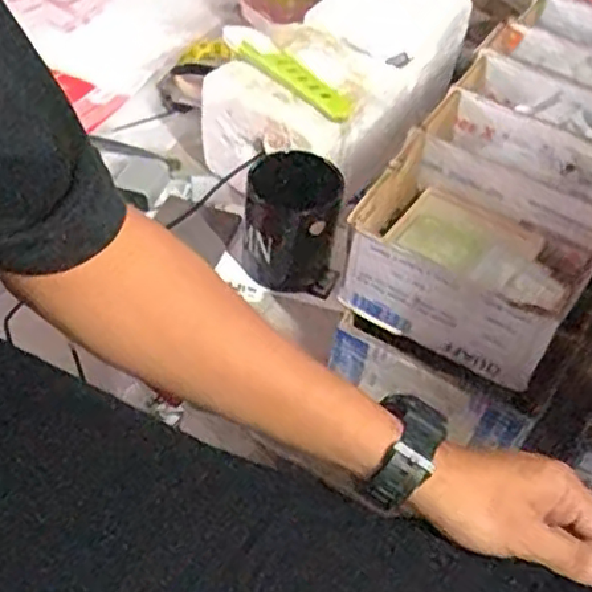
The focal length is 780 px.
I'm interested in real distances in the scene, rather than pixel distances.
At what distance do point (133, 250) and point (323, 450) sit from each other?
0.493ft

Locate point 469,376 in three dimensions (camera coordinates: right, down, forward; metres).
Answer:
(0.123, 0.058, 0.557)

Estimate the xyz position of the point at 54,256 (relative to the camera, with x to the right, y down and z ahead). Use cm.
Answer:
(-11.8, -1.9, 37.5)

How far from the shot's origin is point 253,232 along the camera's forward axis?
67.2cm

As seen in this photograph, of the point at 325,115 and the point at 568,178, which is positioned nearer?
the point at 568,178

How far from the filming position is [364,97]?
71.5cm

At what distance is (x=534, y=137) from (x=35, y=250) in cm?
42.6

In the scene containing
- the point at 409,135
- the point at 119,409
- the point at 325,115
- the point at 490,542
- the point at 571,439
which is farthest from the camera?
the point at 325,115

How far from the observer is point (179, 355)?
1.335 feet

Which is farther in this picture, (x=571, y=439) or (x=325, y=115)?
(x=325, y=115)

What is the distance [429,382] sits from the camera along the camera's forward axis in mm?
564

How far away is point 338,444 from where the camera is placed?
1.388ft

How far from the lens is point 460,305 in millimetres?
523

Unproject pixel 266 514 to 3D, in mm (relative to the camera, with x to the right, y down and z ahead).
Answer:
(-17, 131, 459)

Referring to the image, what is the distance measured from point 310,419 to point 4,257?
177 millimetres

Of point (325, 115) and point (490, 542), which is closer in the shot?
point (490, 542)

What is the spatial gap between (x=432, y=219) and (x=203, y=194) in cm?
26.4

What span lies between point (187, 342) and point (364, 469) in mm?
122

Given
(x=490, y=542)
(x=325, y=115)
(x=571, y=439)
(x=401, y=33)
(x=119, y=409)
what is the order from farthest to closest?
(x=401, y=33) > (x=325, y=115) > (x=571, y=439) > (x=119, y=409) > (x=490, y=542)

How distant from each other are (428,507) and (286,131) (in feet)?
1.260

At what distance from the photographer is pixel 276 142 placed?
2.320 feet

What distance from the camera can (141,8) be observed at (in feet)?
3.451

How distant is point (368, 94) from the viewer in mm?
715
